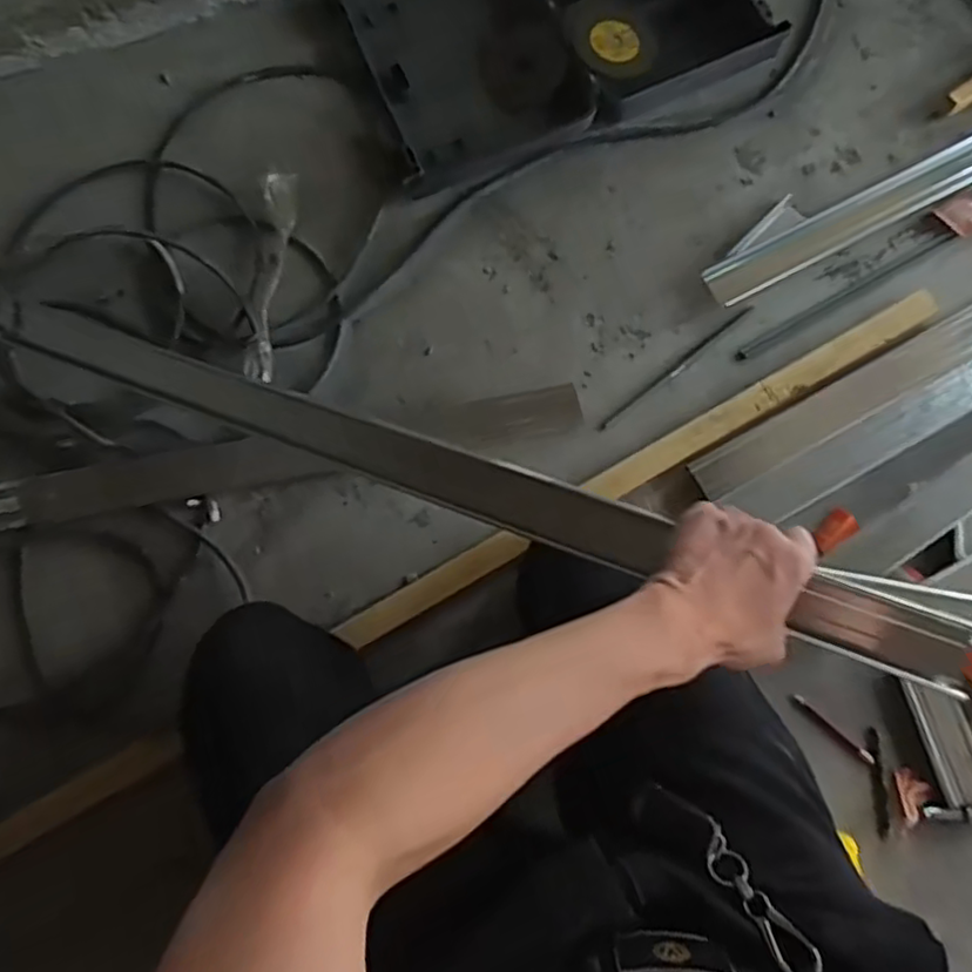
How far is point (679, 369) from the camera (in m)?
0.819
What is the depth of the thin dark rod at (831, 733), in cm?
73.4
